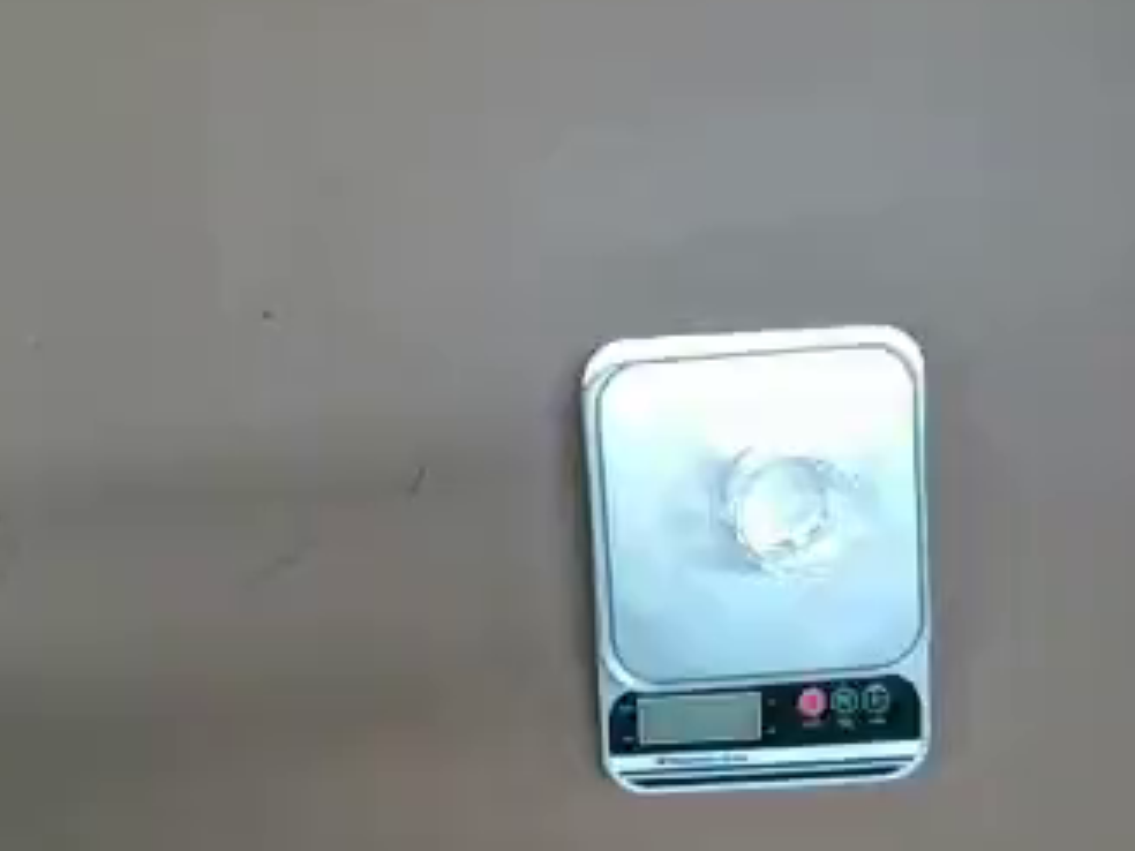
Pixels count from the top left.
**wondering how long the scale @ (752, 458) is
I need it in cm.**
I make the scale @ (752, 458) about 20.3 cm.

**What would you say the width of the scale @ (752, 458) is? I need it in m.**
Just about 0.140 m.

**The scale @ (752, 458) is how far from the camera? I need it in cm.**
56.7 cm or so.

